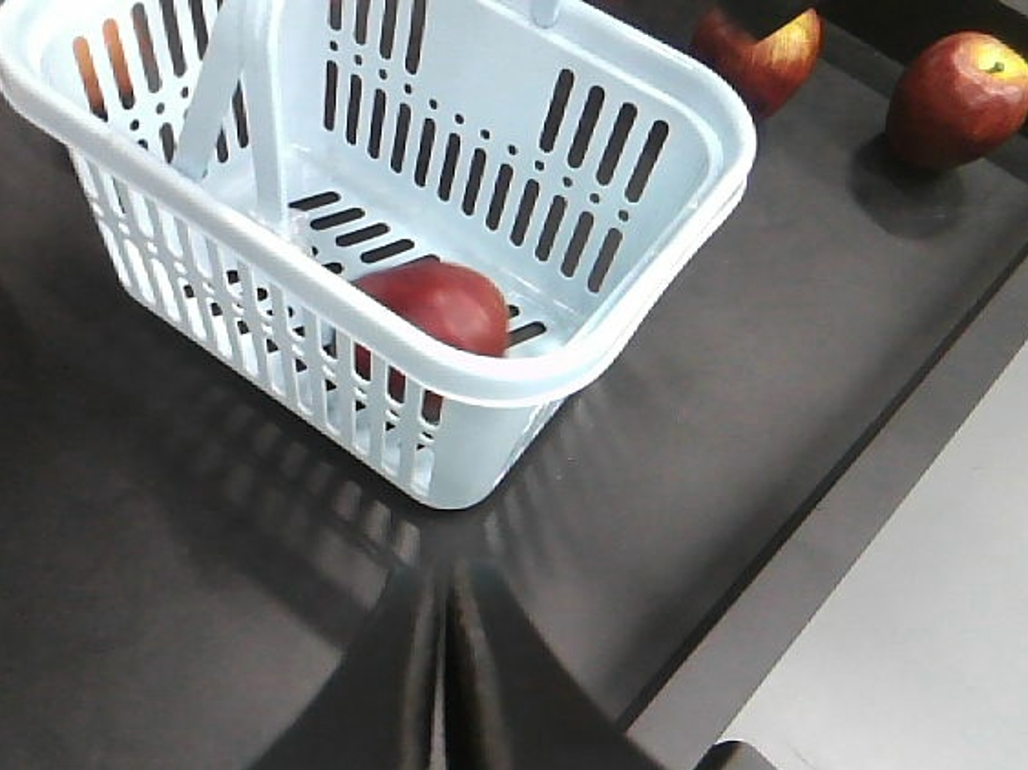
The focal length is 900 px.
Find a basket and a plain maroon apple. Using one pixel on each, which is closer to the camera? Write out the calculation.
Basket: pixel (272, 150), depth: about 28.0 cm
Plain maroon apple: pixel (963, 99), depth: about 54.0 cm
Depths: 28.0 < 54.0
Closer to the camera: basket
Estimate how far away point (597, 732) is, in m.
0.078
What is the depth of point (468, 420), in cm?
33.9
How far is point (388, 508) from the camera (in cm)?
42.5
